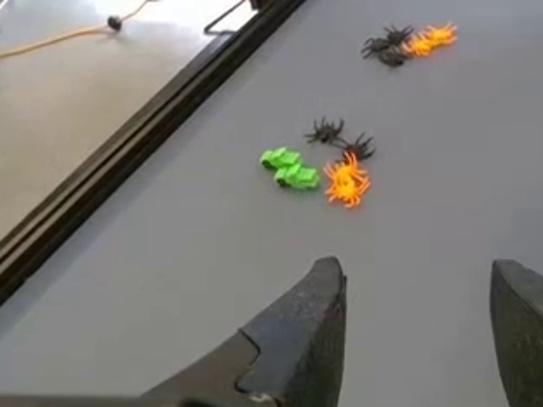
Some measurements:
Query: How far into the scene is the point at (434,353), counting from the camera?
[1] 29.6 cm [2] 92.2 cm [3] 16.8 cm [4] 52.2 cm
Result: 1
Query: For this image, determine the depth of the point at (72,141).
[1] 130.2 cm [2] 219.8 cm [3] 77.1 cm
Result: 2
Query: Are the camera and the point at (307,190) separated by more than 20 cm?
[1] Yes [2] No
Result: 1
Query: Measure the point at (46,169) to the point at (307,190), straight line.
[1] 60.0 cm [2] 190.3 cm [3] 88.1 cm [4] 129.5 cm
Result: 2
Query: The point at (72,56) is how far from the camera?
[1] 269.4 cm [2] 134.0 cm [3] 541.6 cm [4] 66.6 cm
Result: 1
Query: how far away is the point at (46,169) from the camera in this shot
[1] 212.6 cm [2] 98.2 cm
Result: 1
